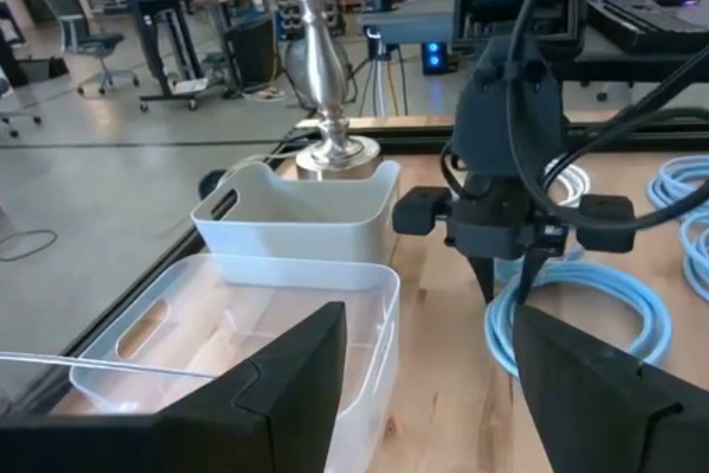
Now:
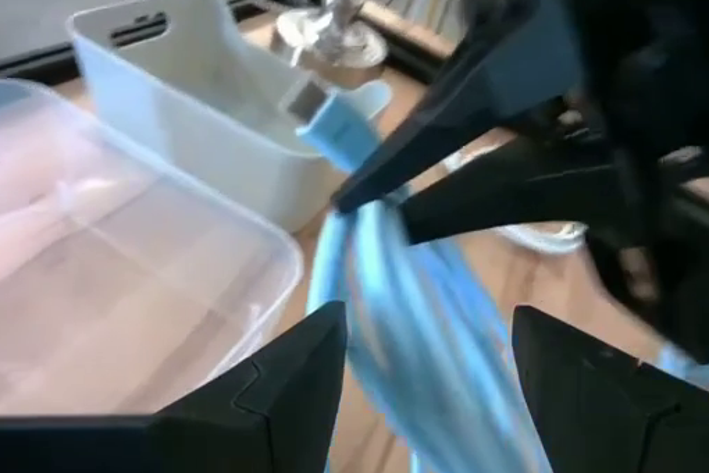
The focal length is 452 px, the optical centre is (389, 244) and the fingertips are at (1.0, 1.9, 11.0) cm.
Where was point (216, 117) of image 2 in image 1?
[303, 222]
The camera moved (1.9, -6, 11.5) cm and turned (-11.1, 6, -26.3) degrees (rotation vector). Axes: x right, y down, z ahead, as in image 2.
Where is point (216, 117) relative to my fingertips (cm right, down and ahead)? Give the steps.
Match in image 1: (303, 222)
Lens distortion: small
Without the rotation = (303, 222) rotated by (11.1, -6, 26.3) degrees = (291, 84)
Shift in x = 291 - 216 = 75 px
Pixels from centre = 291 - 389 = -98 px
Depth = (focal length · move right - pixels from centre · move ahead) / shift = (452 · 1.9 - (-98) · 11.5) / 75 = (858.8 - (-1127)) / 75 = 1985.8 / 75 = 26.5 cm
Right of the camera = (x - centre x) · depth / focal length = (216 - 389) · 26.5 / 452 = -10.1 cm
Down from the camera = (y - centre y) · depth / focal length = (117 - 244) · 26.5 / 452 = -7.4 cm
Offset = (right, down, depth) - fingertips = (-10.1, -7.4, 26.5) - (1.0, 1.9, 11.0) = (-11.1, -9.3, 15.5) cm
Between the fingers? no
